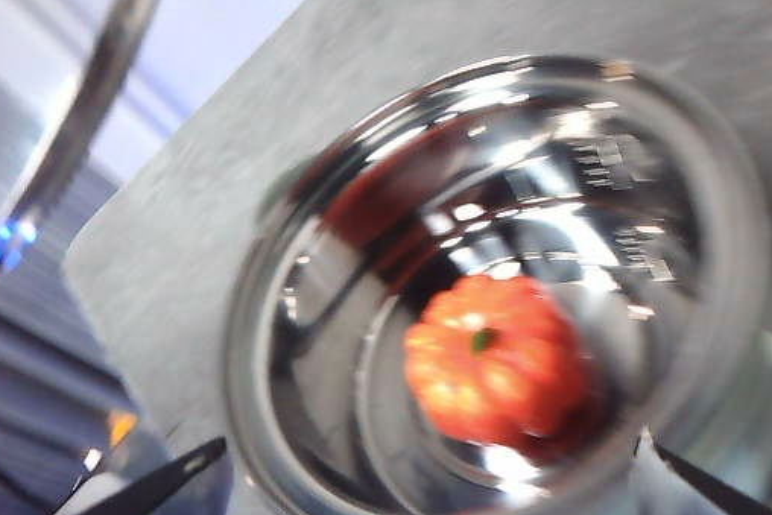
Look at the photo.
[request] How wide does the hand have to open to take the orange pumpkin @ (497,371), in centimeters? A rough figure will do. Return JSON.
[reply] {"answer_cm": 8}
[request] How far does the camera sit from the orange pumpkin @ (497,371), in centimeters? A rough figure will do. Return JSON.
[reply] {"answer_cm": 29}
